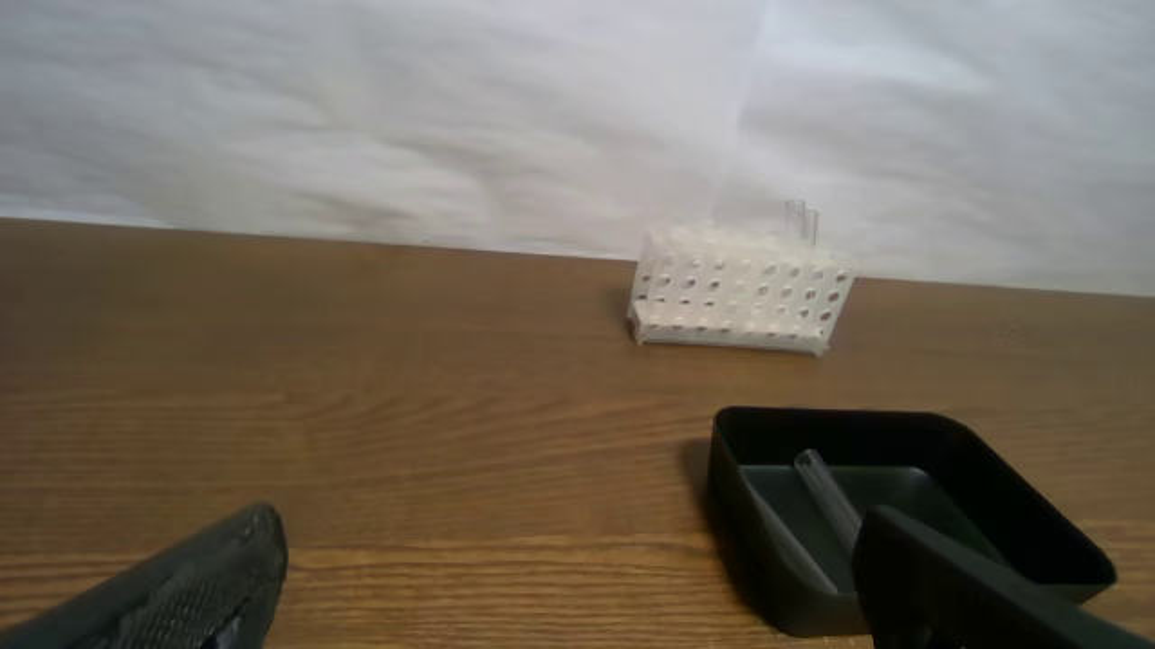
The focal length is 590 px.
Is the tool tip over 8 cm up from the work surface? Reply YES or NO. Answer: YES
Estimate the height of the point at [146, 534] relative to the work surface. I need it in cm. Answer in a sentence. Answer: Measured up from the work surface, the point at [146, 534] is at 0.0 cm.
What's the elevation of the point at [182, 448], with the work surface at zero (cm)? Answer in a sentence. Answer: The point at [182, 448] is 0.0 cm above the work surface.
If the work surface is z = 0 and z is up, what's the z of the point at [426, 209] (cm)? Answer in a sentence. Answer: Measured up from the work surface, the point at [426, 209] is at 4.2 cm.
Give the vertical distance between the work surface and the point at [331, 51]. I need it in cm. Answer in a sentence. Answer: Measured up from the work surface, the point at [331, 51] is at 18.3 cm.
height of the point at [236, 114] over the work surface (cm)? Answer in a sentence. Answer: The point at [236, 114] is 11.9 cm above the work surface.
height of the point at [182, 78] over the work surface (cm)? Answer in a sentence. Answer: The point at [182, 78] is 14.6 cm above the work surface.
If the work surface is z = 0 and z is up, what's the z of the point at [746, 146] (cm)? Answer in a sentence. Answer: Measured up from the work surface, the point at [746, 146] is at 14.1 cm.
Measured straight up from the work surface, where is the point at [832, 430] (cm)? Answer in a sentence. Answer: Relative to the work surface, the height of the point at [832, 430] is 3.5 cm.
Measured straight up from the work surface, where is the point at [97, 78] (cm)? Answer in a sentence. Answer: The point at [97, 78] is 13.7 cm above the work surface.
